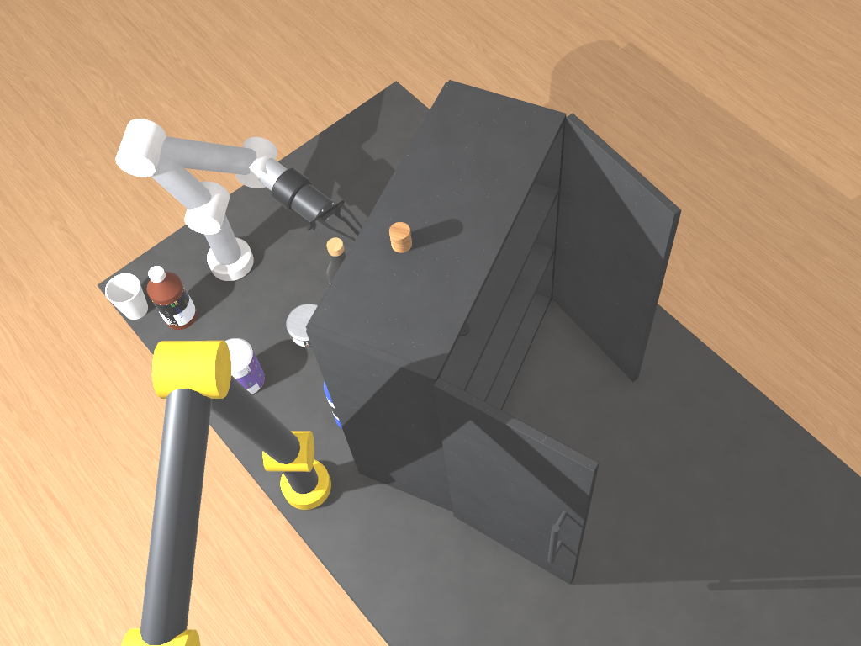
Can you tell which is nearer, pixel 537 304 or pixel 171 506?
pixel 171 506

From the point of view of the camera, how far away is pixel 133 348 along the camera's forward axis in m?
2.879

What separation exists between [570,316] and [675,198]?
121.4cm

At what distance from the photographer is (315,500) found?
1774mm

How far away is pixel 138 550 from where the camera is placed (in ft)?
8.456

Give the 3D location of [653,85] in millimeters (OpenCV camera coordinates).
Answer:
(734, -781, 3232)

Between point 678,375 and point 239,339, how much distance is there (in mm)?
839

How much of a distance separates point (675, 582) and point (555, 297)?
59.1cm

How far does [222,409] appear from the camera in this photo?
4.098 feet

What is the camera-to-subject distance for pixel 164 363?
1.127 metres

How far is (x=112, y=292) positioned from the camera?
6.524 feet

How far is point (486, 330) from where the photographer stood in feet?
5.036

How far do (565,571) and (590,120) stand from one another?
1.890 meters

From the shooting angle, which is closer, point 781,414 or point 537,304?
point 781,414

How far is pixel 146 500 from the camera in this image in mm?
2645

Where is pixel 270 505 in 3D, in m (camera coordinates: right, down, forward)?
(-0.426, 0.486, 2.612)

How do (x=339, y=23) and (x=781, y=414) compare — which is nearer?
(x=781, y=414)

